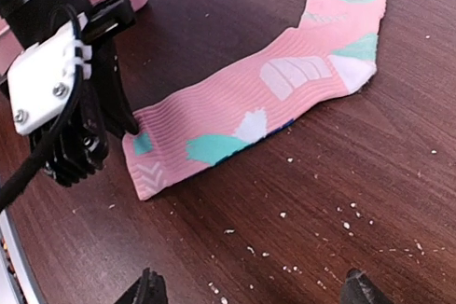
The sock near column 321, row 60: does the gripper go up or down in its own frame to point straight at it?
Up.

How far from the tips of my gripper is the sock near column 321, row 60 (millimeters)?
Approximately 213 millimeters.

